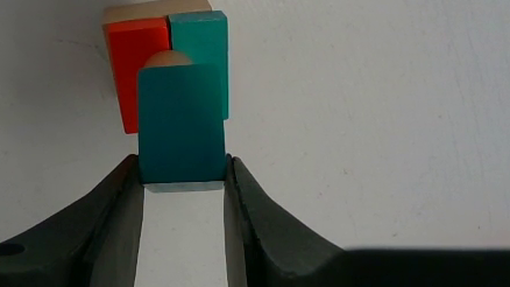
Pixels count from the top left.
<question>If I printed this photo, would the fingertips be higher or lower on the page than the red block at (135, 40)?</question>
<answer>The fingertips are lower in the photo.</answer>
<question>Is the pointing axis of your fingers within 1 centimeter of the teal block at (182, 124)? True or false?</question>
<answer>False</answer>
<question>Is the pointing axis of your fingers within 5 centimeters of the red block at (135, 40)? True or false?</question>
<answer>True</answer>
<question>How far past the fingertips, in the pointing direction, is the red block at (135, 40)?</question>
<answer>Around 6.4 centimeters forward.</answer>
